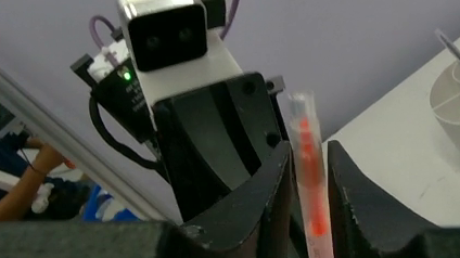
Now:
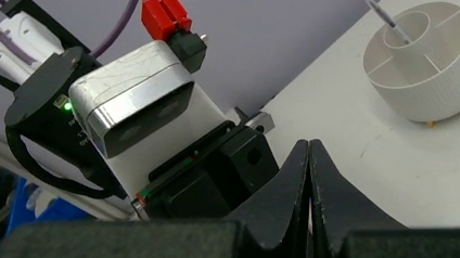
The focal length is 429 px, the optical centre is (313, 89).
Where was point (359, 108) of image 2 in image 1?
[423, 147]
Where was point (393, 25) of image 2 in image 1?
out of view
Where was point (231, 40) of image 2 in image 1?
[300, 71]
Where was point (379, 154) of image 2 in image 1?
[440, 196]
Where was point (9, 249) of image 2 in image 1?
on the gripper
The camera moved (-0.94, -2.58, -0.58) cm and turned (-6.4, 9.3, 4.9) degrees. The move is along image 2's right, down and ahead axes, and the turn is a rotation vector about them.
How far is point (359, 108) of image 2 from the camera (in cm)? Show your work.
In image 1: (423, 147)
Lens distortion: small
Corrected for the turn = (423, 147) rotated by (6.4, -9.3, -4.9) degrees = (353, 91)
Parallax in y = 91 - 108 = -17 px
Pixels from centre = 91 - 89 = 2 px
Depth = (focal length * move down - pixels from centre * move ahead) / parallax = (429 * (-2.58) - 2 * (-0.58)) / (-17) = (-1106.82 - (-1.16)) / (-17) = -1105.66 / (-17) = 65.0 cm
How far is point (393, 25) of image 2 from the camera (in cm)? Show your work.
In image 1: out of view, so can't triangulate
Estimated depth ≈ 54.3 cm
